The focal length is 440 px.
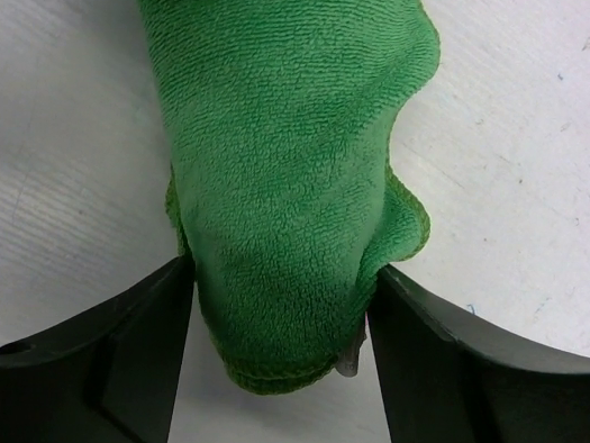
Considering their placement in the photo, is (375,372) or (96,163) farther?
(375,372)

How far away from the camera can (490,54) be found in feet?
0.61

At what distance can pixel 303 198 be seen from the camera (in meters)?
0.11

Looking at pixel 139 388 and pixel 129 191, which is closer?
pixel 139 388

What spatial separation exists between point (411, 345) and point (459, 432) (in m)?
0.03

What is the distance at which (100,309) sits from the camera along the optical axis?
96 mm

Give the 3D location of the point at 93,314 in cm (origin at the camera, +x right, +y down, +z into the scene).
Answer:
(-4.3, 2.0, 9.4)

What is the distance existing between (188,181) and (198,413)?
102 mm

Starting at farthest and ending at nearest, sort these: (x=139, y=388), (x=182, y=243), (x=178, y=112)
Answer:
(x=182, y=243), (x=178, y=112), (x=139, y=388)

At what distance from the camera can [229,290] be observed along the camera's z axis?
0.12 m

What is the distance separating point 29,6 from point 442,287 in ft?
0.62

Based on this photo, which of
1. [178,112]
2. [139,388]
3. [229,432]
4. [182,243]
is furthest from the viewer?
[229,432]

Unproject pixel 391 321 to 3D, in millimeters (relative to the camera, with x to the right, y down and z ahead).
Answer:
(25, 26, 116)

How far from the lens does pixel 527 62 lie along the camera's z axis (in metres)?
0.19

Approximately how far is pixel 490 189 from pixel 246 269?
4.92 inches

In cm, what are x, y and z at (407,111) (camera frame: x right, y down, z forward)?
(4.6, -4.5, 18.0)

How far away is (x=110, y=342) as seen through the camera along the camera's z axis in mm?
79

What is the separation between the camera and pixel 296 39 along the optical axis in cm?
10.7

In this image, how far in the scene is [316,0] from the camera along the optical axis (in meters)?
0.11

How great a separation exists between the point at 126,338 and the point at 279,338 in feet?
0.15

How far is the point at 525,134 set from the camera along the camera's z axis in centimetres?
19.2

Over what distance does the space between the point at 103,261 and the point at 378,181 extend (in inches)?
4.08

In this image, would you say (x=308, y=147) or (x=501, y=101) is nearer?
(x=308, y=147)
